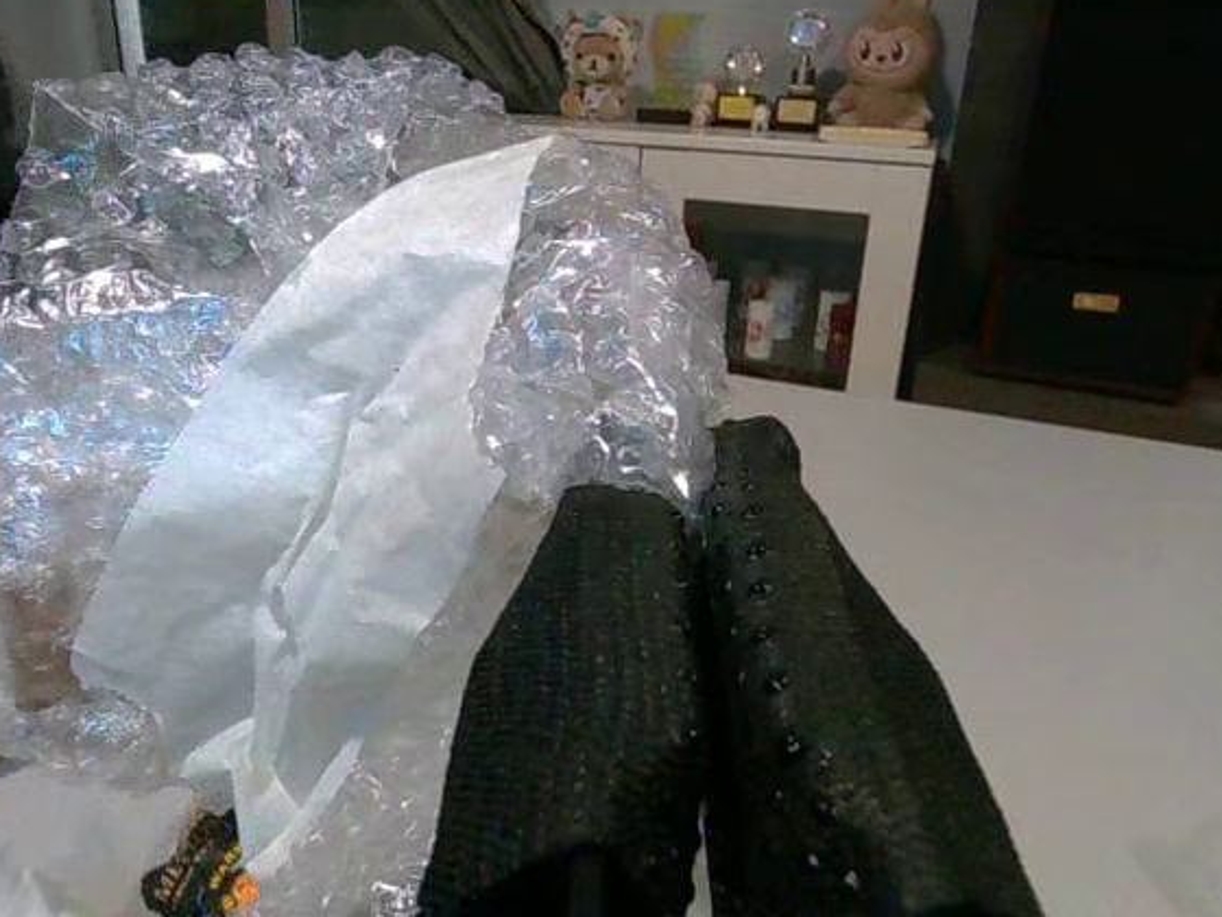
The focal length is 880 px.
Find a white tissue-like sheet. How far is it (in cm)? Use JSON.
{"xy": [300, 533], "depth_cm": 11.1}
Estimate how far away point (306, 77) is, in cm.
13.6
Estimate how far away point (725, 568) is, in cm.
7.2
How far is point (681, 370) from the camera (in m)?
0.096
